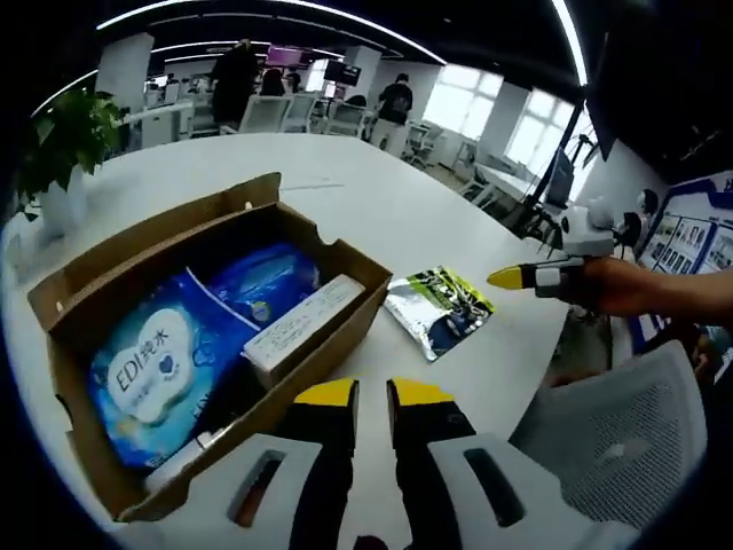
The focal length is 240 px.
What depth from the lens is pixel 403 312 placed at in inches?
11.65

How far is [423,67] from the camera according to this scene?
4426mm

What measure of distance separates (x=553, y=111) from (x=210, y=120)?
5.583 m

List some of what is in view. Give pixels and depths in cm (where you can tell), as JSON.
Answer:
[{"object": "white mesh chair", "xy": [619, 452]}, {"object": "potted plant", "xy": [65, 139]}, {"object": "long white carton", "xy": [302, 323], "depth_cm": 17.2}, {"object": "white table", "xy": [379, 195], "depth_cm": 56.6}, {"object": "blue soft pack", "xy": [160, 368]}, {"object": "open cardboard shoe box", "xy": [339, 330], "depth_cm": 15.2}]

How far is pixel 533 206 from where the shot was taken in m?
0.829

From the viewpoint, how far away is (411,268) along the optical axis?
37.3 cm

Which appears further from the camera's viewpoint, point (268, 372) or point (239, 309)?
point (239, 309)

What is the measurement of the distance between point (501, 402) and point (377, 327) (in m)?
0.177

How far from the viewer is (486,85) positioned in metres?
3.678

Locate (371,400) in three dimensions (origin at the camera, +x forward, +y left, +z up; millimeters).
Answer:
(203, 3, -117)

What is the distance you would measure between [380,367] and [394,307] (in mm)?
85

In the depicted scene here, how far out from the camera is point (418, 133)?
4148mm

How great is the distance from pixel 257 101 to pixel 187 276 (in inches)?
78.22

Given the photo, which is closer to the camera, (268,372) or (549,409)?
(268,372)

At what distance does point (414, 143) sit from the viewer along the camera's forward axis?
13.813 feet

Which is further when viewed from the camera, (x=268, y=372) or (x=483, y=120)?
(x=483, y=120)

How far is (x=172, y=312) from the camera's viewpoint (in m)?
0.147

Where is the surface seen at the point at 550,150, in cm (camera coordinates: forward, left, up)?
(326.5, -332.3, 232.8)
